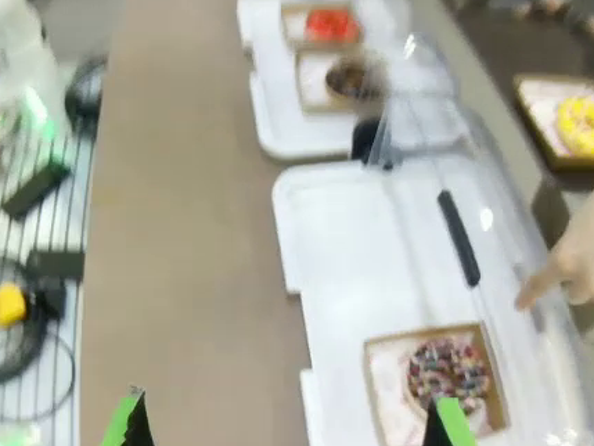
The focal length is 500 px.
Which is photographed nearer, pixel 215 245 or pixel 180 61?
pixel 215 245

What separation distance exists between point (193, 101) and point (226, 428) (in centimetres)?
50.7

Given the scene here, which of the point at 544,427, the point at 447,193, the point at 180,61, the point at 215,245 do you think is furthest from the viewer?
the point at 180,61

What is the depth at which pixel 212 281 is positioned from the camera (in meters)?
0.604

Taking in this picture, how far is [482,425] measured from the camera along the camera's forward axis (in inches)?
19.25

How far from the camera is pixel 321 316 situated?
1.889ft

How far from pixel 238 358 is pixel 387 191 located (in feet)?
0.978

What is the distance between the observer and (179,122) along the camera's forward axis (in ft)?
2.473

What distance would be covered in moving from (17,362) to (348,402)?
0.504 metres

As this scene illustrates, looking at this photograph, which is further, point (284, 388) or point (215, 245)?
point (215, 245)

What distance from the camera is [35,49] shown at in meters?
0.831

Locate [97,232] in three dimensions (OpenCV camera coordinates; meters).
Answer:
(-0.268, 0.009, 0.639)

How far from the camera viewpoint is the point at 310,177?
66.6 centimetres

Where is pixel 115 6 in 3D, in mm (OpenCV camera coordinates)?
(-991, -1238, 2514)

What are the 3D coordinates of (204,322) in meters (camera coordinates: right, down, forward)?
(-0.109, 0.116, 0.575)

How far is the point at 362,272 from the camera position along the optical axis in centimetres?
60.9

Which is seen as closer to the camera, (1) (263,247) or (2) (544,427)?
(2) (544,427)

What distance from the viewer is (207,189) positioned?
682 mm

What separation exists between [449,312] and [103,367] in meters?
0.418

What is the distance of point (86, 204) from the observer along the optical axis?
0.837 metres

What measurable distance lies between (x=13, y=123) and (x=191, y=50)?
0.406 m

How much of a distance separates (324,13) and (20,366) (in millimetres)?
796

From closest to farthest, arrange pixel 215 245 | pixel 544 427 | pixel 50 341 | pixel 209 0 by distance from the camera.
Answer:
pixel 544 427 → pixel 215 245 → pixel 50 341 → pixel 209 0
